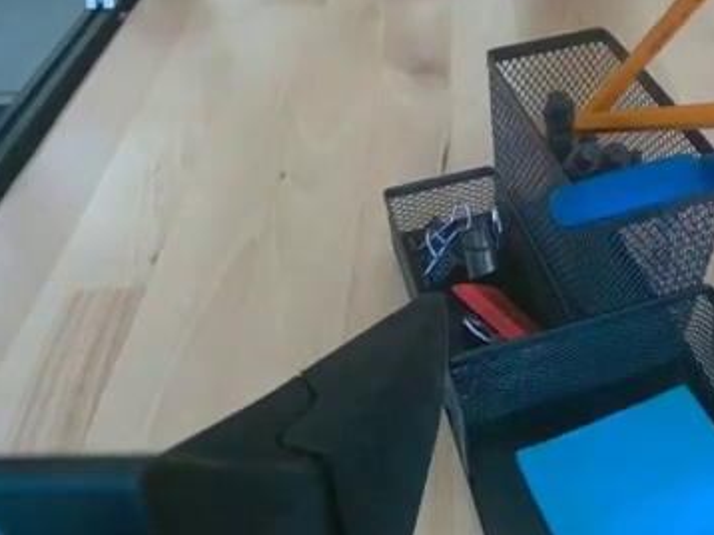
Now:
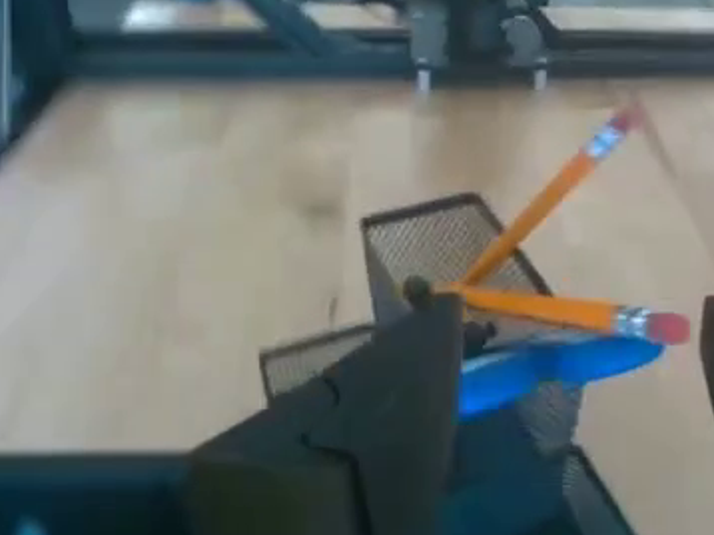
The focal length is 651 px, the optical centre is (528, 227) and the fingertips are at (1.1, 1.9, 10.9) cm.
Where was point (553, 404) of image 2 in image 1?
[694, 226]
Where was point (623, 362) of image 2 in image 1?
out of view
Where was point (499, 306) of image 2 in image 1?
[646, 122]
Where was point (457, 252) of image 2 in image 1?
[583, 82]
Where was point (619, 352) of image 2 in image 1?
out of view
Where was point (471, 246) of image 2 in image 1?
[597, 76]
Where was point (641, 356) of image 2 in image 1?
out of view
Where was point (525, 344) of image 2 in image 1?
[681, 153]
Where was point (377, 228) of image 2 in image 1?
[505, 61]
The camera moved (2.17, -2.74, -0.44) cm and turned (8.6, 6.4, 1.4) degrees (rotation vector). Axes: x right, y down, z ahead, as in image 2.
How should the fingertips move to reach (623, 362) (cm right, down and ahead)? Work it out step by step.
Same point in image 1: out of view, so can't triangulate
Estimated depth ≈ 15.7 cm
Right of the camera = (x − centre x) × depth / focal length = (623 − 528) × 15.7 / 651 = 2.3 cm
Down from the camera = (y − centre y) × depth / focal length = (362 − 227) × 15.7 / 651 = 3.3 cm
Offset = (right, down, depth) − fingertips = (2.3, 3.3, 15.7) − (1.1, 1.9, 10.9) = (1.2, 1.4, 4.8) cm
Is that point where the fingertips would close? no
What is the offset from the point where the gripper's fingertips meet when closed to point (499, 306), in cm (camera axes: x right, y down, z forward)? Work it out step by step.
Same point in image 1: (646, 122)
Lens distortion: small
Without the rotation = (646, 122) rotated by (-8.6, -6.4, -1.4) degrees = (570, 220)
Disparity in y = 220 − 306 = -86 px
Pixels from centre = 220 − 227 = -7 px
Depth = (focal length × move down − pixels from centre × move ahead) / disparity = (651 × (-2.74) − (-7) × (-0.44)) / (-86) = (-1783.74 − 3.08) / (-86) = -1786.82 / (-86) = 20.8 cm
Right of the camera = (x − centre x) × depth / focal length = (499 − 528) × 20.8 / 651 = -0.9 cm
Down from the camera = (y − centre y) × depth / focal length = (306 − 227) × 20.8 / 651 = 2.5 cm
Offset = (right, down, depth) − fingertips = (-0.9, 2.5, 20.8) − (1.1, 1.9, 10.9) = (-2.0, 0.6, 9.9) cm
Is that point where the fingertips would close? no
